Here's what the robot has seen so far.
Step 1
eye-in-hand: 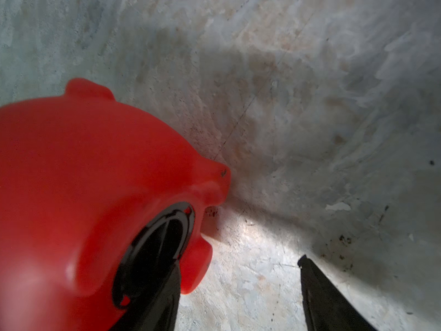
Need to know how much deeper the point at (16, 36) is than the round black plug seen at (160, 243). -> From the viewpoint, the point at (16, 36) is farther than the round black plug seen at (160, 243) by approximately 15.9 cm.
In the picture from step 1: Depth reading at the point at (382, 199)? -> The estimated depth of the point at (382, 199) from the camera is 8.5 cm.
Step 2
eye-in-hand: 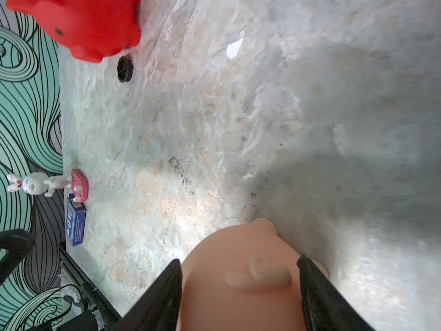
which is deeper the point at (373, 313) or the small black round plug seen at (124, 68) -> From the camera's viewpoint, the farther of the point at (373, 313) and the small black round plug seen at (124, 68) is the small black round plug seen at (124, 68).
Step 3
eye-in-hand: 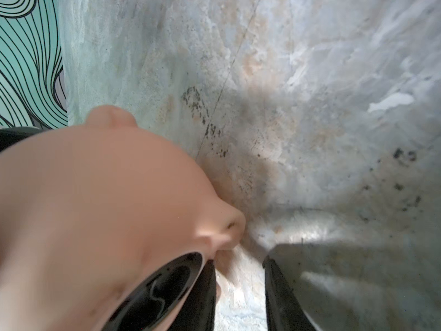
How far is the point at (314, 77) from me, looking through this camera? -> The distance between the lens and the point at (314, 77) is 7.4 cm.
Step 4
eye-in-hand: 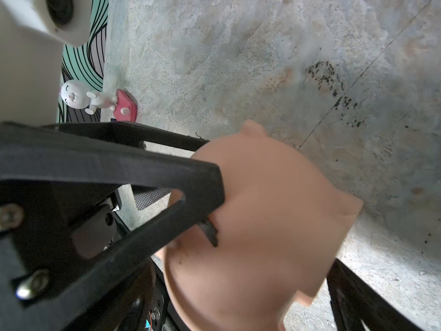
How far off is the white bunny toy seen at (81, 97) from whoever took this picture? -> The white bunny toy seen at (81, 97) is at a depth of 32.7 cm.
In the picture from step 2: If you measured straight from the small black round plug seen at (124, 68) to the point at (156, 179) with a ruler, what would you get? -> The distance separating the small black round plug seen at (124, 68) and the point at (156, 179) is roughly 16.4 cm.
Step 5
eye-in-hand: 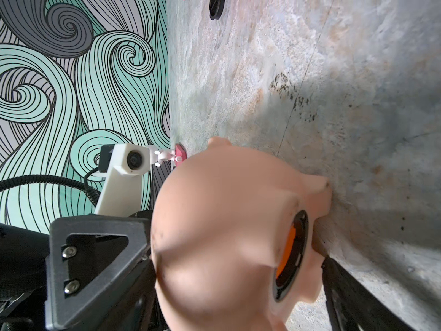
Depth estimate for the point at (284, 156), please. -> The distance from the camera to the point at (284, 156) is 14.8 cm.
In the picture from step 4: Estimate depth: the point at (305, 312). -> The distance from the camera to the point at (305, 312) is 14.7 cm.
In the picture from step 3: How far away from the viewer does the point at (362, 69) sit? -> In camera coordinates, the point at (362, 69) has a depth of 6.3 cm.
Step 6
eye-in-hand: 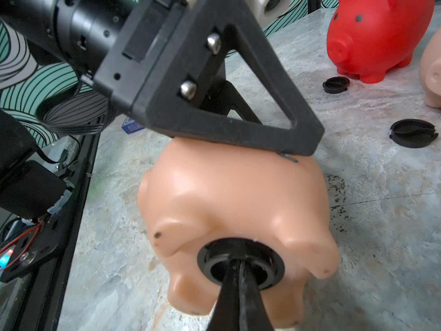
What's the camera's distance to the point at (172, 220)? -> The distance between the lens and the point at (172, 220) is 7.8 cm.
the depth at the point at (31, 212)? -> In this image, the depth of the point at (31, 212) is roughly 27.7 cm.
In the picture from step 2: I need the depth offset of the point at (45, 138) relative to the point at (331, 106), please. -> Along the optical axis, the point at (45, 138) is offset behind the point at (331, 106) by 43.0 cm.
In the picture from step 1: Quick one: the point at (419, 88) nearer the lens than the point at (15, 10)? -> yes
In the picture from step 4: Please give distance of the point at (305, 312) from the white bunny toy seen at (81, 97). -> The 3D distance between the point at (305, 312) and the white bunny toy seen at (81, 97) comes to 41.0 cm.
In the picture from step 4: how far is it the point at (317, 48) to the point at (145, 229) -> The segment joining the point at (317, 48) and the point at (145, 229) has a length of 16.0 cm.
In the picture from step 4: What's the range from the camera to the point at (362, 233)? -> The picture puts the point at (362, 233) at a depth of 11.9 cm.
